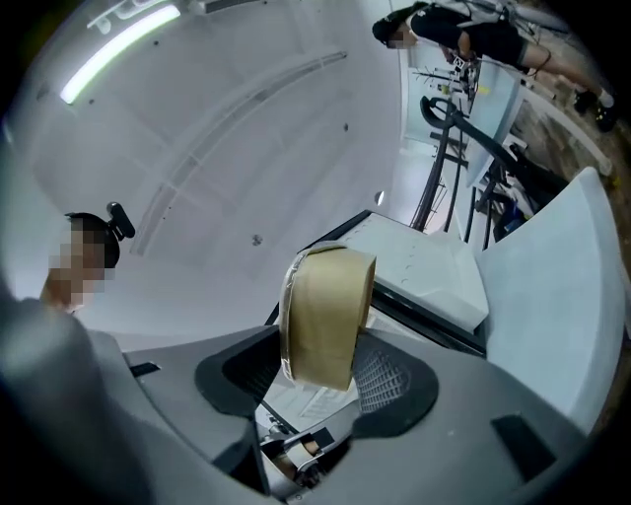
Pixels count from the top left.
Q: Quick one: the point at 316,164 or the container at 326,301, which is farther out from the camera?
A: the point at 316,164
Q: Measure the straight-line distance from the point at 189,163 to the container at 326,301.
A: 2.285 m
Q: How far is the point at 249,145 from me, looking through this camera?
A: 1.859 m
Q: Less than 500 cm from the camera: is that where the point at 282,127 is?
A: yep
